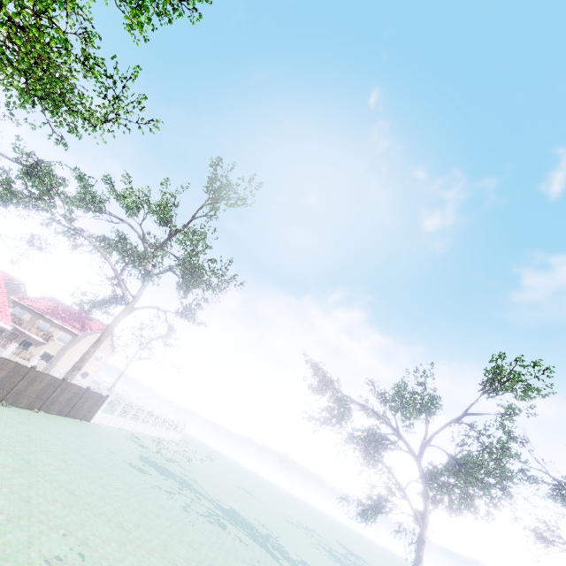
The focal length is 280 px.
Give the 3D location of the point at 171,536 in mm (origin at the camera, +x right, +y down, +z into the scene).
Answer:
(-5006, 11338, 12664)

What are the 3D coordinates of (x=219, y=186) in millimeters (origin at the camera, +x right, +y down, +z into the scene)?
(-8162, -12501, 36531)

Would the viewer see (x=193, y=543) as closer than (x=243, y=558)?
Yes

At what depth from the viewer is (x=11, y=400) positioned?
59.0ft

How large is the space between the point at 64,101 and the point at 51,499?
22.4 metres

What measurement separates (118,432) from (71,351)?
19.0m

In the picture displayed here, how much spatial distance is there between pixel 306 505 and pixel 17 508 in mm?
73174

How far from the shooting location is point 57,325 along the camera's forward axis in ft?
136

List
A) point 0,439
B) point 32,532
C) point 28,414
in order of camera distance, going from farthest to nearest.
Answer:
point 28,414 → point 0,439 → point 32,532

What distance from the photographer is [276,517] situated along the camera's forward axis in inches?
1248

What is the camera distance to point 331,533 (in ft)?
141

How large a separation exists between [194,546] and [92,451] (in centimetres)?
979

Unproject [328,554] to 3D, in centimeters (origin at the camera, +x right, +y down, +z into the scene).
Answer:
(454, 2700, 2819)

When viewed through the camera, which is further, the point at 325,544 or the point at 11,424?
the point at 325,544

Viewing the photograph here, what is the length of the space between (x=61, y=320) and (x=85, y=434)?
27607mm

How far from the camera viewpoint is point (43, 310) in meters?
42.2

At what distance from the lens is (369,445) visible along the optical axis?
16859 millimetres

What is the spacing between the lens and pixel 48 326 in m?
41.2

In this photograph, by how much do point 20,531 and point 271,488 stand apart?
209 ft

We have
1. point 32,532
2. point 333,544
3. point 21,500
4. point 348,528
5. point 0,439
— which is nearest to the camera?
point 32,532

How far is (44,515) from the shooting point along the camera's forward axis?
9.25 m

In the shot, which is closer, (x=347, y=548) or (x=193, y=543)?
(x=193, y=543)

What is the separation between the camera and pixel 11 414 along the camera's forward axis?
16.8 metres
